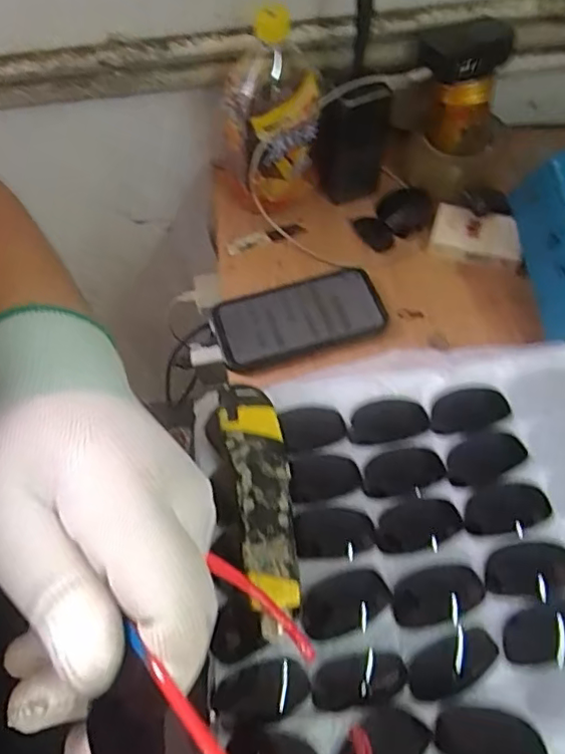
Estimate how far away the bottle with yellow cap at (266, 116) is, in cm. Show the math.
Edge pixels: (272, 4), (272, 205)
Real span across the view ≈ 20.2 cm
Span in pixels = 205 - 4 = 201 px
Focal length ≈ 580 px
Distance = focal length · real span / span in pixels = 580 · 20.2 / 201 = 58.3 cm
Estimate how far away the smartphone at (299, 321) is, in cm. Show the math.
Edge pixels: (217, 343), (379, 297)
Real span across the view ≈ 16.5 cm
Span in pixels = √((379 - 217)² + (343 - 297)²) = 168 px
Distance = focal length · real span / span in pixels = 580 · 16.5 / 168 = 57.0 cm
